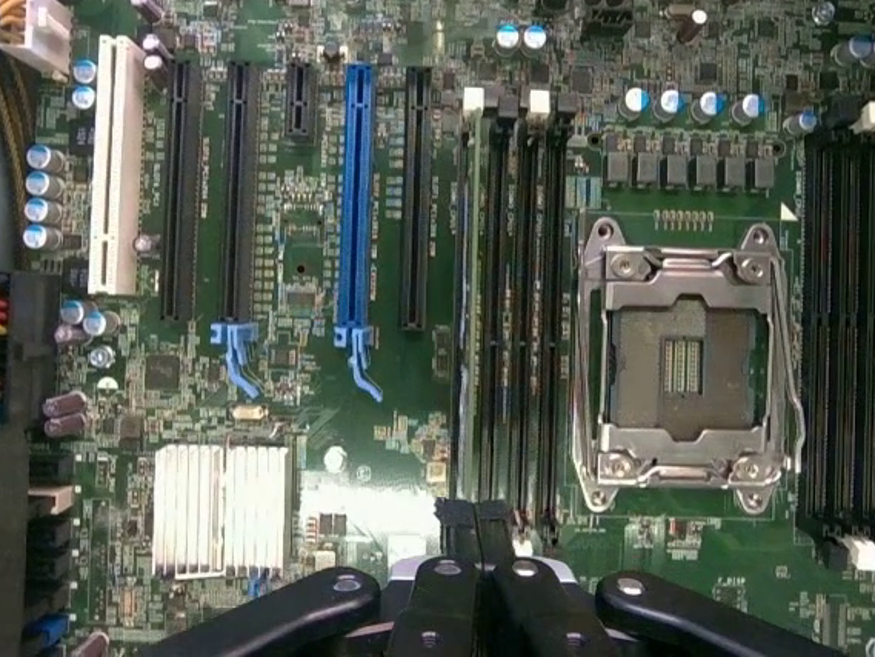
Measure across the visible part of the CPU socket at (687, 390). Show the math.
True size ≈ 8.3 cm
Edges: (686, 487), (690, 248)
Apparent size = √((690 − 686)² + (487 − 248)²) = 239 px
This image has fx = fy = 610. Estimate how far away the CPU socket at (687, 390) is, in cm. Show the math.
Distance = focal length × true size ÷ apparent size = 610 × 8.3 ÷ 239 = 21.2 cm
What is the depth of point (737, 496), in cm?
21.4
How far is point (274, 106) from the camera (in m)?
0.21
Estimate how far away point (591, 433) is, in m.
0.21
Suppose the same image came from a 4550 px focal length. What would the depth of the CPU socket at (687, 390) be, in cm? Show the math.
Distance = focal length × true size ÷ apparent size = 4550 × 8.3 ÷ 239 = 158.0 cm
